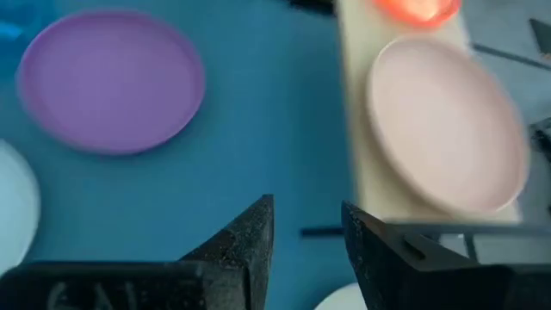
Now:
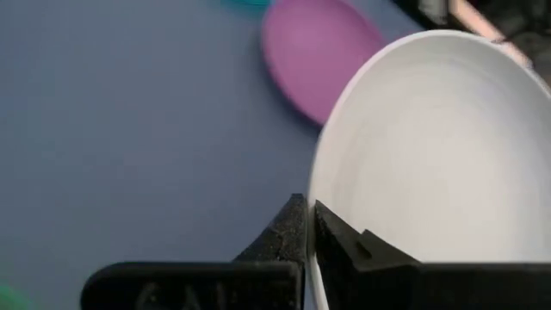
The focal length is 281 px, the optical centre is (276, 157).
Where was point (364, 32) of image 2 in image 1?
[148, 32]
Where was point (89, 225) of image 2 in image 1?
out of view
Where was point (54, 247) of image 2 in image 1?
out of view
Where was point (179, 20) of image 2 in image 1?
out of view
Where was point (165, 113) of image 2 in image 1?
out of view
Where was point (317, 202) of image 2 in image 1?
on the gripper
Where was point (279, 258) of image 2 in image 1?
on the gripper
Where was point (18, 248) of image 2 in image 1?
out of view
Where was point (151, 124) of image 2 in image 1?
out of view
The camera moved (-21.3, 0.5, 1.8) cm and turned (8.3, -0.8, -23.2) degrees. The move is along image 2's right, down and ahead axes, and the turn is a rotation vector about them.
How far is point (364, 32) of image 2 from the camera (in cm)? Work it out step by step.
Match in image 1: (148, 32)
Lens distortion: small
Without the rotation = (148, 32) rotated by (-8.3, 0.8, 23.2) degrees = (208, 42)
Parallax in x = 208 - 364 = -156 px
Pixels from centre = 208 - 276 = -68 px
Depth = (focal length * move right - pixels from centre * move ahead) / parallax = (281 * (-21.3) - (-68) * 1.8) / (-156) = (-5985.3 - (-122.4)) / (-156) = -5862.9 / (-156) = 37.6 cm
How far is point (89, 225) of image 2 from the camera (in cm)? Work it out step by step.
Match in image 1: out of view, so can't triangulate
Estimated depth ~ 19.6 cm
